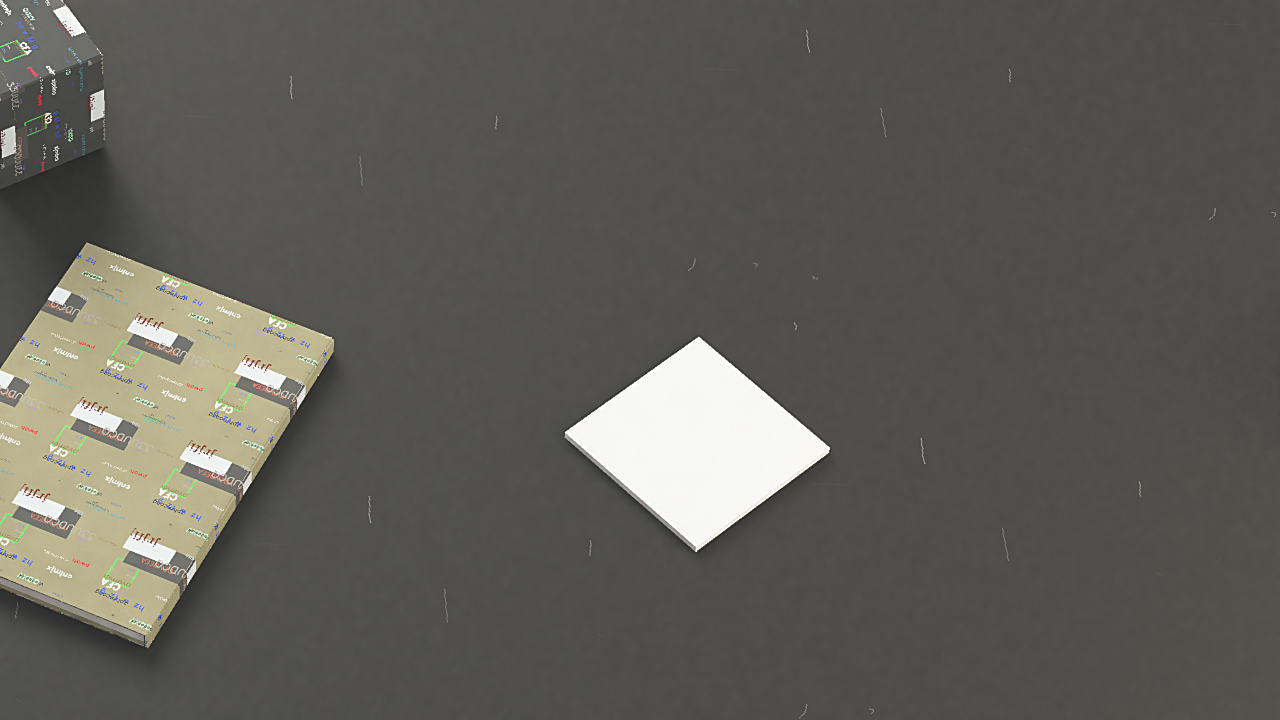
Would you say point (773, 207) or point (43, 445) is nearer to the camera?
point (43, 445)

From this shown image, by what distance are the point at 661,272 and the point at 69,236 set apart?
0.311 metres

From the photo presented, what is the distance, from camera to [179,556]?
225.8cm

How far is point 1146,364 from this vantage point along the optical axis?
2394 mm

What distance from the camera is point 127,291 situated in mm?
2361

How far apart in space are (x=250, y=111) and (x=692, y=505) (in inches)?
13.67

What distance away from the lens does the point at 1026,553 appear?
90.98 inches

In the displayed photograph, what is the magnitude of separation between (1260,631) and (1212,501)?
0.082 meters

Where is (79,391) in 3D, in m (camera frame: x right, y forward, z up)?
(-0.284, 2.318, -0.016)

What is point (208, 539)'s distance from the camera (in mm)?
2267

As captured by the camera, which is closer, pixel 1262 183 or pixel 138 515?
pixel 138 515

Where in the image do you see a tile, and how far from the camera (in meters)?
(697, 443), 2.334 meters

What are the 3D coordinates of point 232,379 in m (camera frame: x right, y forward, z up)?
(-0.208, 2.330, -0.010)

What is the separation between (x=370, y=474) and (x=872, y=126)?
1.195ft

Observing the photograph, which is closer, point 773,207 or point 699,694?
point 699,694

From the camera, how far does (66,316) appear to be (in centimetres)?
234.8

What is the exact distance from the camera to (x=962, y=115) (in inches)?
98.18

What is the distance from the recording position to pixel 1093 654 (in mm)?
2275
